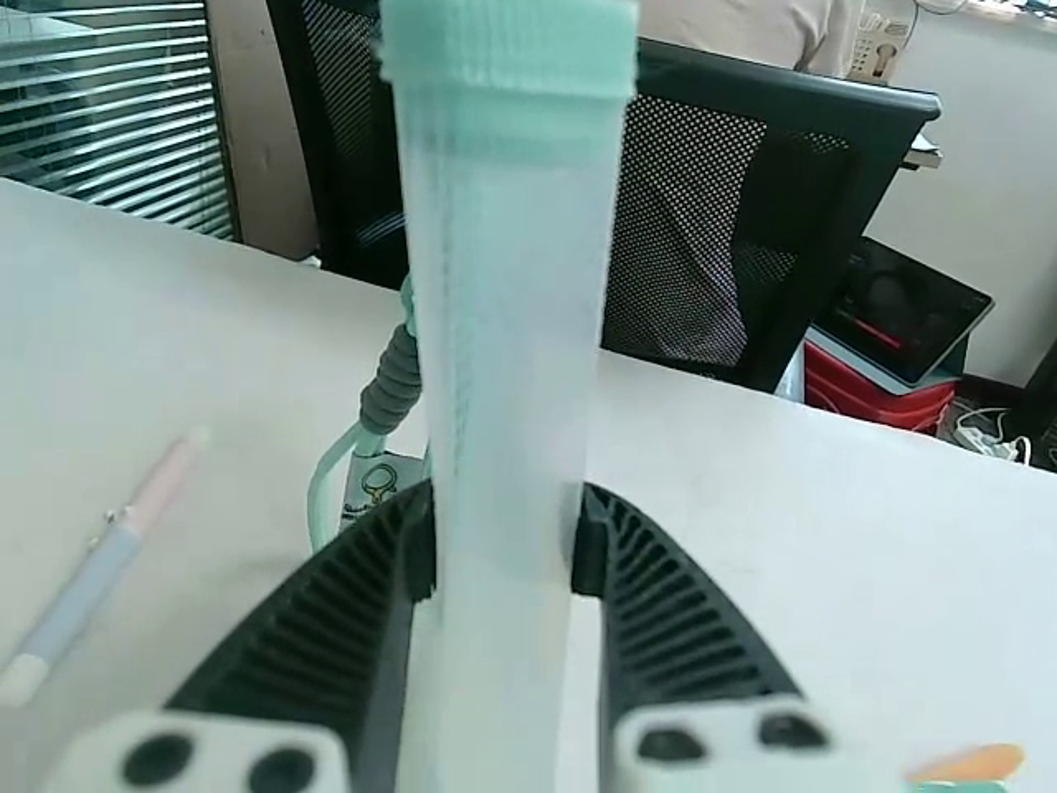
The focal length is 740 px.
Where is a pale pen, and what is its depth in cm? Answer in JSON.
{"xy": [99, 570], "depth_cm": 24.8}
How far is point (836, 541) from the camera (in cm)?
33.3
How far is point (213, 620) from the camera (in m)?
0.243
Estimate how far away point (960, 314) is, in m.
1.311
